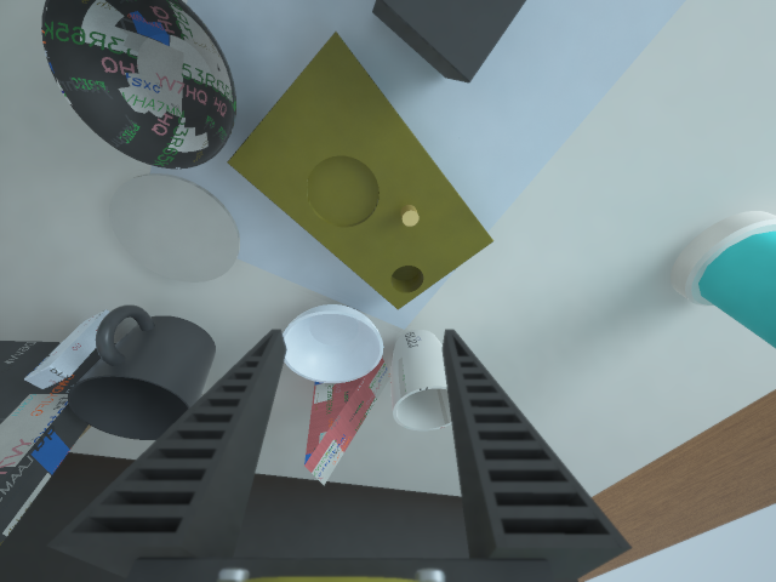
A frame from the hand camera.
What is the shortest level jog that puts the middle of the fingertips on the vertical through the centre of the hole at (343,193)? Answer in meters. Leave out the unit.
0.019
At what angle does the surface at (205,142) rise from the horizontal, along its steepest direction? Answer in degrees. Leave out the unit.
58
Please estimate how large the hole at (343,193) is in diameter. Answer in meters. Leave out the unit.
0.048
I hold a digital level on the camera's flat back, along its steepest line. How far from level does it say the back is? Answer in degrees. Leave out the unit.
36
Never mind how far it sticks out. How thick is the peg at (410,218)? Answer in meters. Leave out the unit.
0.011
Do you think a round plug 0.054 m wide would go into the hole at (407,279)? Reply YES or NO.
NO
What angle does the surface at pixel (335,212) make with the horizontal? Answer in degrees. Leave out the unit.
0
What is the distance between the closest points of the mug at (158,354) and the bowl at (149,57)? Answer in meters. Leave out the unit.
0.121
